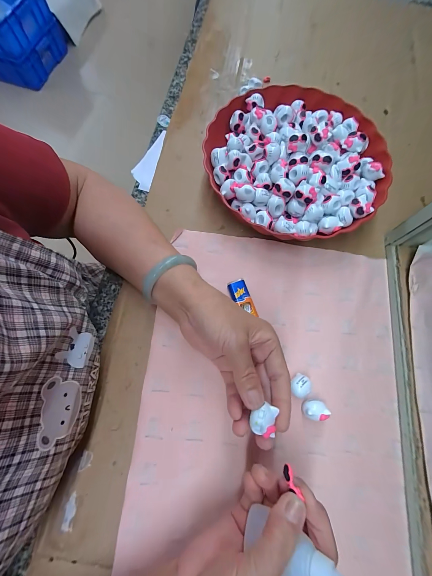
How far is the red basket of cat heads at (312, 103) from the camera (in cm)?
31.8
